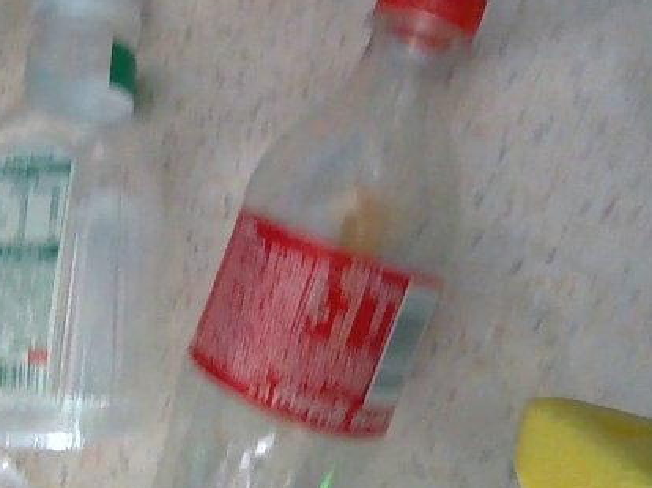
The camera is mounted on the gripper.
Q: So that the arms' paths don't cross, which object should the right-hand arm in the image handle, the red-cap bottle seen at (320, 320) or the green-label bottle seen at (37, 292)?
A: The red-cap bottle.
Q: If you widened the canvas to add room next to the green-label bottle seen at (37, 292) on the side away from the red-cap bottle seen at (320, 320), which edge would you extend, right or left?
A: Left.
